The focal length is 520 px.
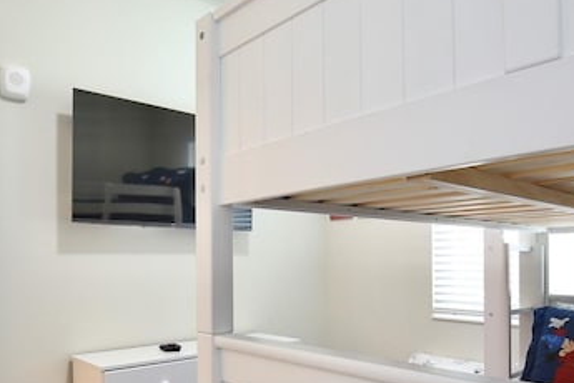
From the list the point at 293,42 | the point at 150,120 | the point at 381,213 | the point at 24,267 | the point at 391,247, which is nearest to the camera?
the point at 293,42

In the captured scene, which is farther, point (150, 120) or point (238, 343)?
point (150, 120)

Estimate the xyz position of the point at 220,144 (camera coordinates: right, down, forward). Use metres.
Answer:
(-0.15, -0.10, 1.12)

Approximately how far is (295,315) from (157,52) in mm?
2064

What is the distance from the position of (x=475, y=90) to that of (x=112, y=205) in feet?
7.51

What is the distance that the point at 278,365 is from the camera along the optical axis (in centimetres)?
96

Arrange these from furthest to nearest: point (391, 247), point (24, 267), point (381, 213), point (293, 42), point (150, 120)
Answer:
point (391, 247) > point (150, 120) > point (24, 267) > point (381, 213) > point (293, 42)

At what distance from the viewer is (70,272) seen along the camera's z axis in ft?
8.49

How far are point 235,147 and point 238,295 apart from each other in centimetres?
252

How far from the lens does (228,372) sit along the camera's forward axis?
1.07 m

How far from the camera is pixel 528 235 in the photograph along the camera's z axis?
225 cm

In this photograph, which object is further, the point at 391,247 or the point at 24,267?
the point at 391,247

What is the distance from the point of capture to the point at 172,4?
3.20m

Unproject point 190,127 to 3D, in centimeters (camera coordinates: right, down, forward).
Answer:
(-57, -36, 304)

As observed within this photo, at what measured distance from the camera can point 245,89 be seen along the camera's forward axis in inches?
42.6

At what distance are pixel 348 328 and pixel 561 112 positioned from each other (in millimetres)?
3463

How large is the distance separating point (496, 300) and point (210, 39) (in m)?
1.57

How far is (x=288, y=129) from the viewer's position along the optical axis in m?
0.96

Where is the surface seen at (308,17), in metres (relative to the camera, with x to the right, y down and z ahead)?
(0.03, -0.30, 0.94)

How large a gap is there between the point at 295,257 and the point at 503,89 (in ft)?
10.8

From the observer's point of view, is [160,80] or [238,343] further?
[160,80]

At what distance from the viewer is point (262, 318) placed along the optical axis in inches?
142

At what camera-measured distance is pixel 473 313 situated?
3185 mm
